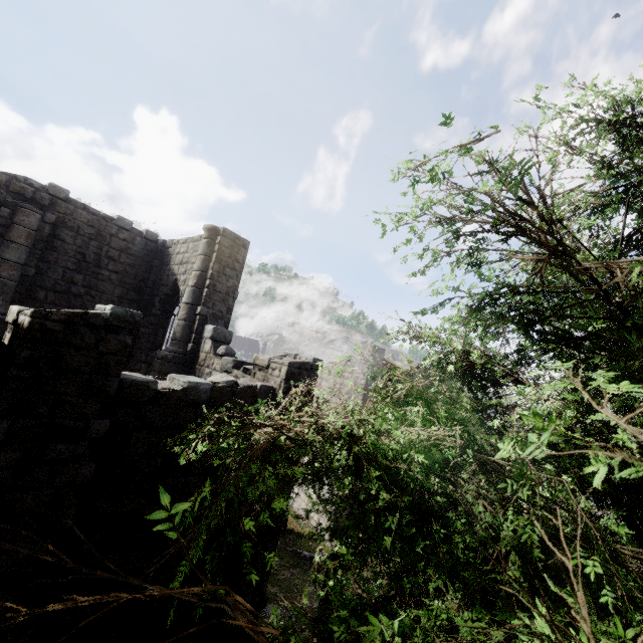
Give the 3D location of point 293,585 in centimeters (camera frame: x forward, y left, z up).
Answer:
(1475, 127, -1210)

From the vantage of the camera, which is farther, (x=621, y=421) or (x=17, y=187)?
(x=17, y=187)

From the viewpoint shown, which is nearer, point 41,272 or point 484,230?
point 484,230

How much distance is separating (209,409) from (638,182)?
7489 millimetres

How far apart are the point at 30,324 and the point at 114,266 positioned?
35.1ft

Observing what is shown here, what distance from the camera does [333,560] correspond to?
25.6 feet

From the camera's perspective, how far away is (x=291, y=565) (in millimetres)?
16312

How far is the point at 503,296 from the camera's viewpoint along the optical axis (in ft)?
9.32

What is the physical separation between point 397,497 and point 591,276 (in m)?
2.69

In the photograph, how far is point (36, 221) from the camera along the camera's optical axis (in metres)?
11.1

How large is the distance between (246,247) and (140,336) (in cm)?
624

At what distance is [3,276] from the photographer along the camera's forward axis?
10.5 meters

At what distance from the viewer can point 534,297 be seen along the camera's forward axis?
9.53 ft

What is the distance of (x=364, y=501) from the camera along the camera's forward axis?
3.30 meters

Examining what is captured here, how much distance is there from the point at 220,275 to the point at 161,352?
3.36 metres

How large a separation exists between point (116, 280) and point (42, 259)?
2.45m

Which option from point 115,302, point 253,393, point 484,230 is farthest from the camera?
point 115,302

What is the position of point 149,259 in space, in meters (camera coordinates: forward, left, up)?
(14.56, 7.80, 2.80)

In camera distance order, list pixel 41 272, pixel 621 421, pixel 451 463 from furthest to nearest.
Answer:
pixel 41 272 → pixel 451 463 → pixel 621 421

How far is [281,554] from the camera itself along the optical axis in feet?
55.4

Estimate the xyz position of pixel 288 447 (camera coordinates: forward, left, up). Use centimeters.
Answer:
(344, 35, -135)

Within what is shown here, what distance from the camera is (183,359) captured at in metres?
11.0

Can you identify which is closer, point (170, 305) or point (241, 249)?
point (241, 249)
